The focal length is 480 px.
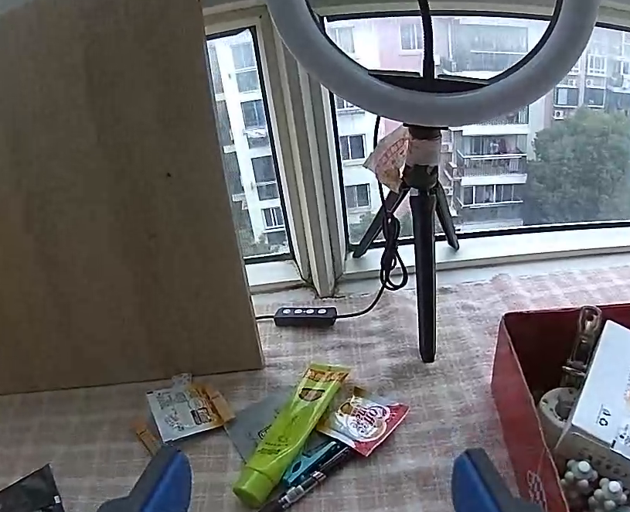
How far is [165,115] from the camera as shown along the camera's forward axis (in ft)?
1.264

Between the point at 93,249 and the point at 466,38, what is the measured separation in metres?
0.442

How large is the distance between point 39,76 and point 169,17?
0.438ft

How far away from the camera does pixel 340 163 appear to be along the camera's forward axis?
528mm

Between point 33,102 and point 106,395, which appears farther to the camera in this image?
point 106,395

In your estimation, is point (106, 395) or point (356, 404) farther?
point (106, 395)

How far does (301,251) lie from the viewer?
552 mm

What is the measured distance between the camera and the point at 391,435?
14.86 inches

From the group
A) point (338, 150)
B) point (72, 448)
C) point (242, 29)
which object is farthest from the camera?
point (338, 150)

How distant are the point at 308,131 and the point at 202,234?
14.3 centimetres

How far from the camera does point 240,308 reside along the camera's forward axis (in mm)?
444

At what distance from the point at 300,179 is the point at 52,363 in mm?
338

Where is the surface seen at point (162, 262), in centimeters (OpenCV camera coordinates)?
(-14.1, 0.4, 42.8)

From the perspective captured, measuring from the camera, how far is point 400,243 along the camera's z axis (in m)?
0.595

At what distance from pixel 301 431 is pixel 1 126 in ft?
1.318

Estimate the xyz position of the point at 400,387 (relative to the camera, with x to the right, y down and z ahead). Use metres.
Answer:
(0.079, 0.121, 0.422)

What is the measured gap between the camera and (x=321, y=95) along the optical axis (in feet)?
1.503

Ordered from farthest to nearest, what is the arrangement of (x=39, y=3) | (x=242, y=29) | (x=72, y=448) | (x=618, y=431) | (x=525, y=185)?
(x=525, y=185), (x=242, y=29), (x=72, y=448), (x=39, y=3), (x=618, y=431)

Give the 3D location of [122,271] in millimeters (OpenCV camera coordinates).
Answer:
(-184, 11, 430)

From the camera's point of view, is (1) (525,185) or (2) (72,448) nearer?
(2) (72,448)

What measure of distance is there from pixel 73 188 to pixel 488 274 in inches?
18.49

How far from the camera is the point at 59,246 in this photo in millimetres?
420

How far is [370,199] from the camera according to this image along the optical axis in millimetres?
567
